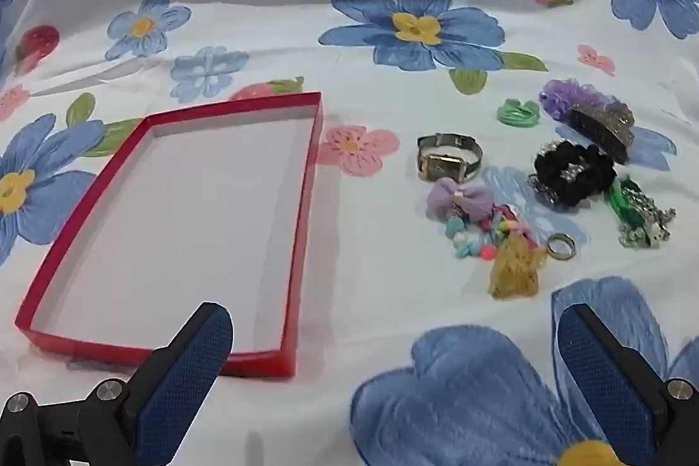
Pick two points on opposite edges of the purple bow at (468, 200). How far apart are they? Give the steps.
Physical span: about 4.9 cm
Opposite edges: (427, 196), (493, 203)
Span in pixels = sqrt((493 - 427)^2 + (203 - 196)^2) = 66 px
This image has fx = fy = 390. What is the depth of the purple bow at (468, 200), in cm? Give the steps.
Distance = focal length * physical span / span in pixels = 390 * 4.9 / 66 = 29.0 cm
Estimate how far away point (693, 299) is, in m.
0.222
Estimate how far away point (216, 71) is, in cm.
45.9
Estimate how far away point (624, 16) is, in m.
0.588
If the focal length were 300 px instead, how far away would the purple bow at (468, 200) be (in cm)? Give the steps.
Distance = focal length * physical span / span in pixels = 300 * 4.9 / 66 = 22.3 cm
